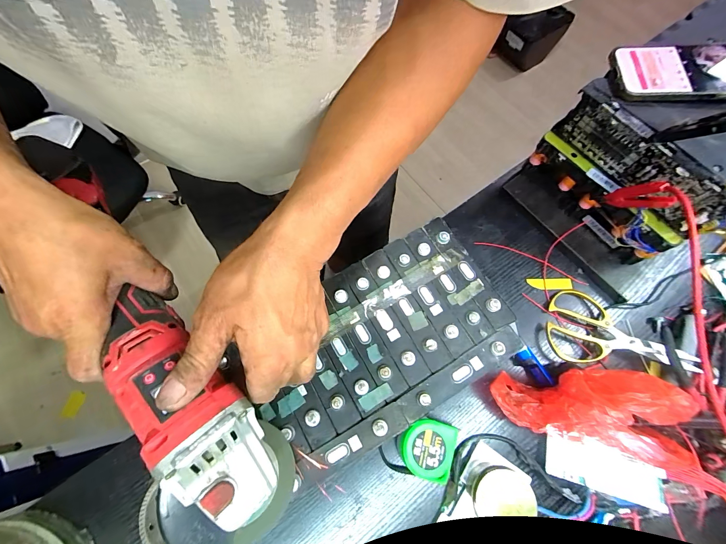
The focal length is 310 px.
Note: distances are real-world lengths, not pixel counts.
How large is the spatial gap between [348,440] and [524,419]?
0.21 m

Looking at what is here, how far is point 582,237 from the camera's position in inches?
18.21

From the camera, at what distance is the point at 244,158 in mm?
296

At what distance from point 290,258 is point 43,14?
0.17m

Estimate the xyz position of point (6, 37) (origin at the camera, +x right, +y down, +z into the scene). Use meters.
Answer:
(-0.206, -0.136, 0.180)

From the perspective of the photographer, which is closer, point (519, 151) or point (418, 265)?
point (418, 265)

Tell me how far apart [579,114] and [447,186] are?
3.183ft

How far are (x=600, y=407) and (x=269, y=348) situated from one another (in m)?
0.31

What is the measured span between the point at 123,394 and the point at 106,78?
0.691 feet

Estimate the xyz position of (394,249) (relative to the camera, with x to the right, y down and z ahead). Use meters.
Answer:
(0.037, -0.026, 0.372)

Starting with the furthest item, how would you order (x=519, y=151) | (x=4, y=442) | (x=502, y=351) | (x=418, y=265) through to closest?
(x=519, y=151) → (x=4, y=442) → (x=418, y=265) → (x=502, y=351)

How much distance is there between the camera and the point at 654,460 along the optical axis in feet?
1.07

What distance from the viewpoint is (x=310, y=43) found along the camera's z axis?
194 millimetres

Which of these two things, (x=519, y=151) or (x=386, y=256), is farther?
(x=519, y=151)

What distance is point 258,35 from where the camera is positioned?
0.18m

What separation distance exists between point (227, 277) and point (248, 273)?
0.02 metres

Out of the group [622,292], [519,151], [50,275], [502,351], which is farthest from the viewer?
[519,151]

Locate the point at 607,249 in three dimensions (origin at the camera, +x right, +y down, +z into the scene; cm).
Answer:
(36.0, -3.2, 45.8)

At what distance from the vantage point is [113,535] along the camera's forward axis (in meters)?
0.36

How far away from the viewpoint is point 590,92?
0.39 m

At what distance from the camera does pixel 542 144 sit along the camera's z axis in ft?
1.45

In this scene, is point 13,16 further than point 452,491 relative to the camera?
No

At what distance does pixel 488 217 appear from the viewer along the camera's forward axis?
49.8 cm
